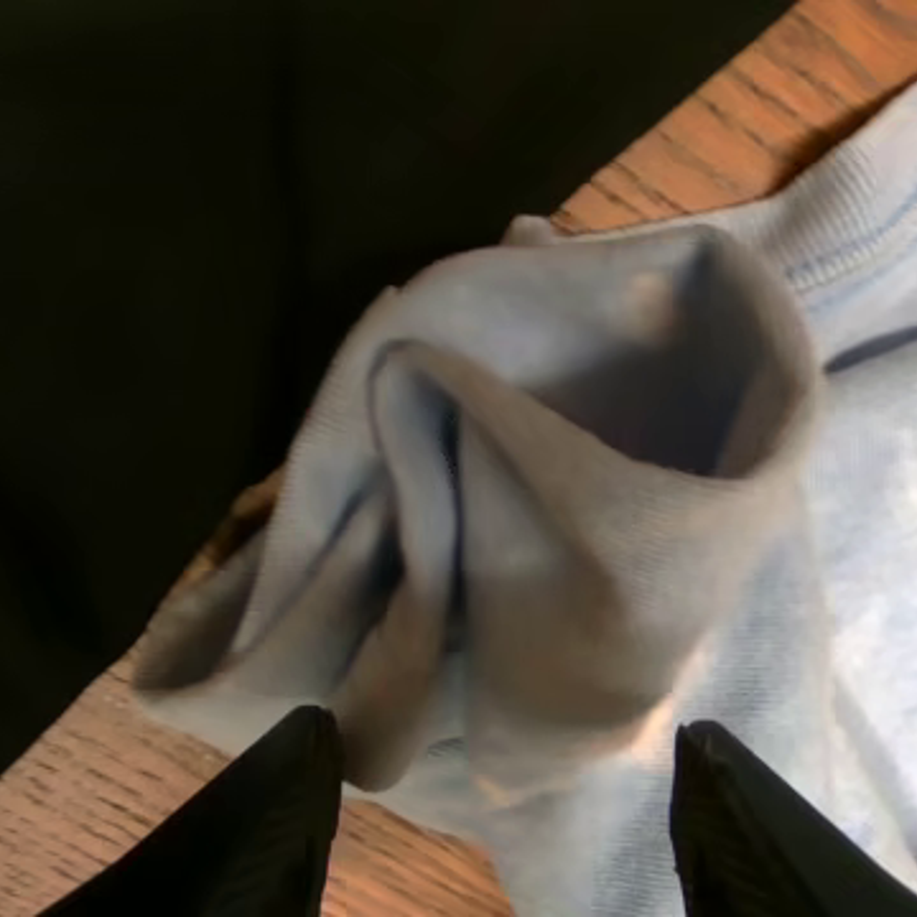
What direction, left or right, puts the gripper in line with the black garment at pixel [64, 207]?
Should be left.

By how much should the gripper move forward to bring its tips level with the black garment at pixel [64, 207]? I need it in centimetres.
Something like 5.0cm.

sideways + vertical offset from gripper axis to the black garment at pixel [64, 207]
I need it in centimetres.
The gripper should go 6.3cm left and 5.3cm up.

